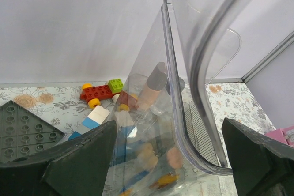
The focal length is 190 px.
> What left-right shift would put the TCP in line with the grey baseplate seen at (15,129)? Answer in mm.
left: 300 millimetres
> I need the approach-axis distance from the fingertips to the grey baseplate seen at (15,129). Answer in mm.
106 millimetres
